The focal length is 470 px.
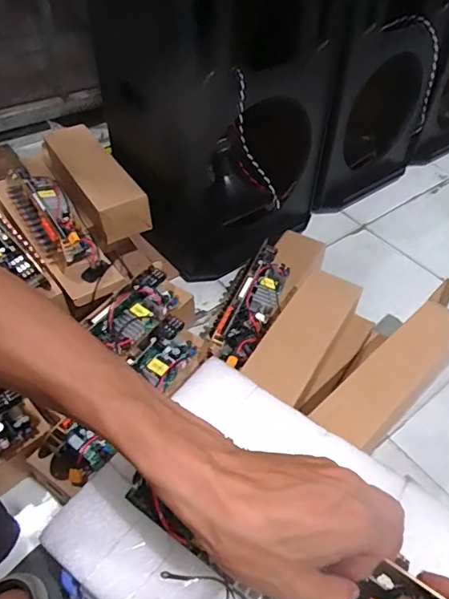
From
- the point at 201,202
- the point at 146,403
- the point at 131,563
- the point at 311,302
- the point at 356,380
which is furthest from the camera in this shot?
the point at 201,202

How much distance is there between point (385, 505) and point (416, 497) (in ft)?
0.431

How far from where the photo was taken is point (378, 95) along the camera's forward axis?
111.3cm

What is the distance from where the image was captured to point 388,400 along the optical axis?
617mm

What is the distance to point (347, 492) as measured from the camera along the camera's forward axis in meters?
0.248

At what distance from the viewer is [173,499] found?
242mm

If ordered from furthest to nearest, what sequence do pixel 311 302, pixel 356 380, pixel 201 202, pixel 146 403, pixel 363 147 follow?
pixel 363 147 → pixel 201 202 → pixel 311 302 → pixel 356 380 → pixel 146 403

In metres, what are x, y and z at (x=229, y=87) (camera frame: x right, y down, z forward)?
(0.009, -0.340, 0.763)

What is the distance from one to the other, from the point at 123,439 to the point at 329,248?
87.8 centimetres

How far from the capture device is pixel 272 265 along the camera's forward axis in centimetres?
85.9

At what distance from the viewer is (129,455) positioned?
0.820 ft

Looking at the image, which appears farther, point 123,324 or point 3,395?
point 123,324

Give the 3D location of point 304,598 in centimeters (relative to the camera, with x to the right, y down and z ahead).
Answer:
(4.2, 15.8, 24.5)

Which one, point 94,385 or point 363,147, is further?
point 363,147

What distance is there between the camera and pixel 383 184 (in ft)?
4.019

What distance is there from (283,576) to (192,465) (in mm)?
73

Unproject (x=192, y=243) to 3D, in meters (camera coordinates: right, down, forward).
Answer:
(-0.063, -0.112, 0.956)

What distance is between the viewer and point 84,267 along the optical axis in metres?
0.795

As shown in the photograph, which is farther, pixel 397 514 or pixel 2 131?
pixel 2 131

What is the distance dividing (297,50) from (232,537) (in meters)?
0.794

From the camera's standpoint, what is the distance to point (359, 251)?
3.515 feet

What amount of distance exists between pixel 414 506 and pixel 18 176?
0.814 metres

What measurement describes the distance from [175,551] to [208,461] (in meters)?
0.147
